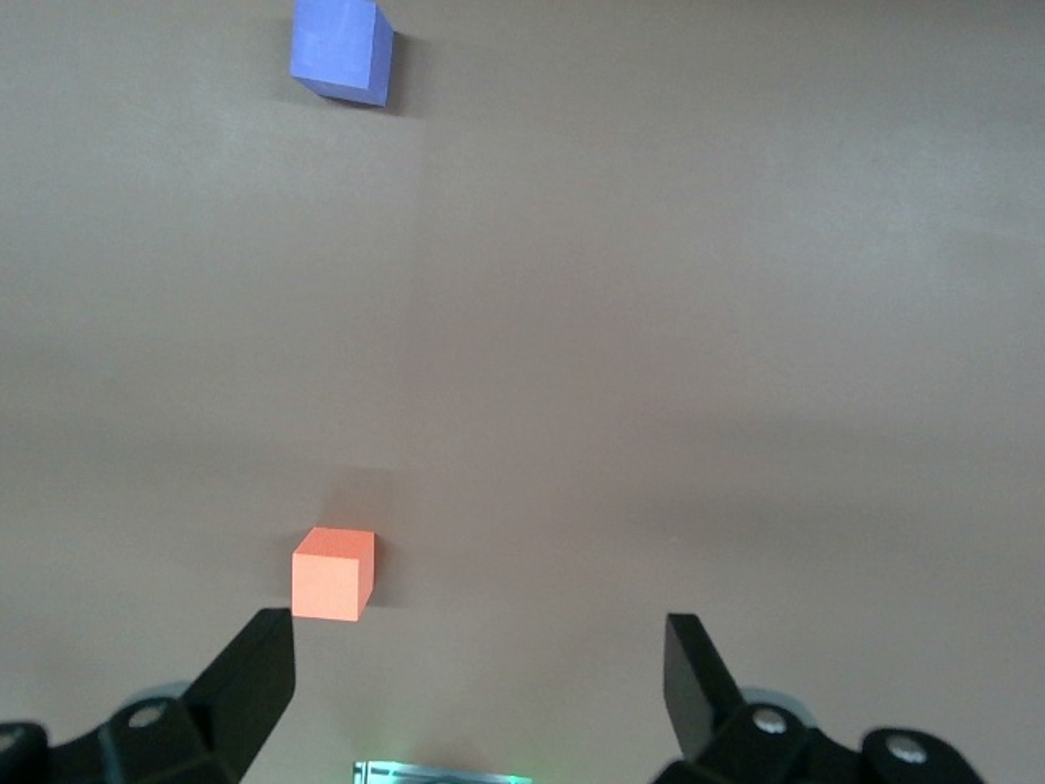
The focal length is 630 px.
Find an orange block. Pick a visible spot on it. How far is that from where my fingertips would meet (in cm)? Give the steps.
Where the fingertips would meet: pixel (485, 624), depth: about 16.4 cm
Orange block: pixel (335, 575), depth: about 56.4 cm
Forward = object depth - fingertip depth = 56.4 - 16.4 = 40.0 cm
Right of the fingertips: about -16.0 cm
Down from the fingertips: about 10.2 cm
Distance = sqrt(forward^2 + right^2 + down^2) = sqrt(40.0^2 + (-16.0)^2 + 10.2^2) = 44.3 cm
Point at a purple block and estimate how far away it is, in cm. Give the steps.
Position in the image: (340, 49)
Edge pixels: (291, 47), (392, 55)
Size in the image = sqrt((392 - 291)^2 + (55 - 47)^2) = 101 px
True size: about 7.8 cm
Distance from the camera = focal length * true size / size in the image = 630 * 7.8 / 101 = 48.7 cm
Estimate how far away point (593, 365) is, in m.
0.58
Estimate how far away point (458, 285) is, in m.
0.56
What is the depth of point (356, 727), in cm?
66.8
